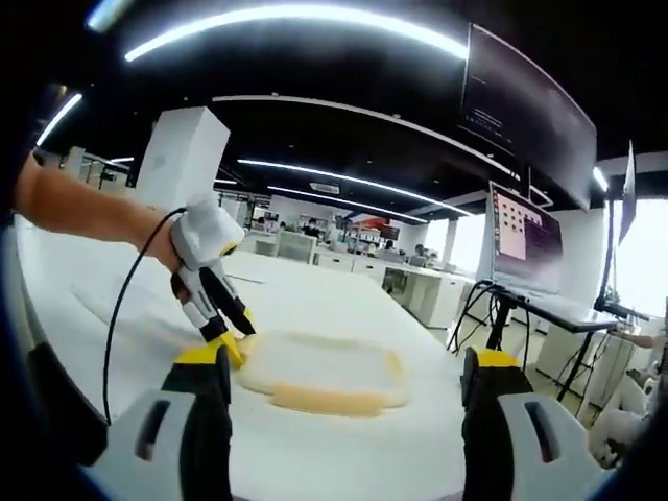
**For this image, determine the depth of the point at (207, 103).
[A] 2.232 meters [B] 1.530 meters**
A

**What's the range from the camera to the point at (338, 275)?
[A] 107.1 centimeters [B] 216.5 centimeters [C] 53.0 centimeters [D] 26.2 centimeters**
A

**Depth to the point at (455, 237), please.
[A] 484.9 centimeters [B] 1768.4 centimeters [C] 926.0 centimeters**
A

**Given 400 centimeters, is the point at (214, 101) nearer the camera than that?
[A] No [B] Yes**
B

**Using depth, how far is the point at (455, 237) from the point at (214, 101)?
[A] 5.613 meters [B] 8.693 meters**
A

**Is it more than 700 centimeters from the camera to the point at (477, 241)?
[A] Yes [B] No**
B

